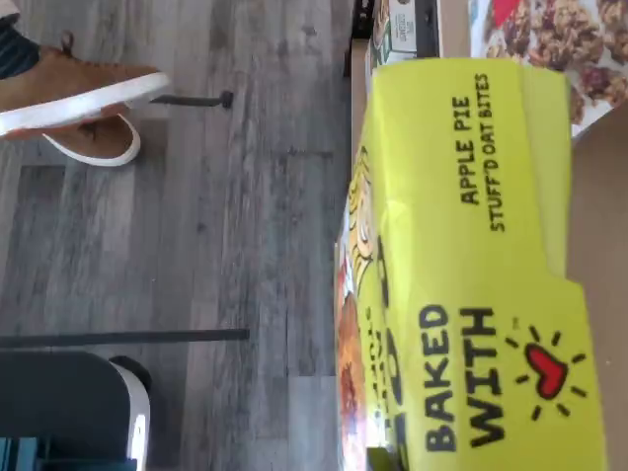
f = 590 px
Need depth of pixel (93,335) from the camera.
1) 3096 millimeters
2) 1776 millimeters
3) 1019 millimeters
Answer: 3
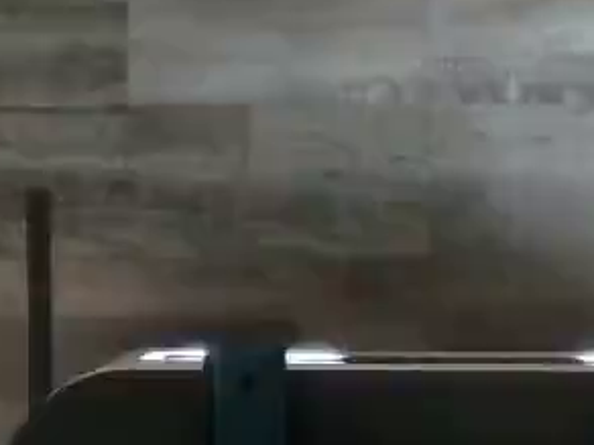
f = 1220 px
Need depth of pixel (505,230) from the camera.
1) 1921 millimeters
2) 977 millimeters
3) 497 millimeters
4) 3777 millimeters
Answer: 2
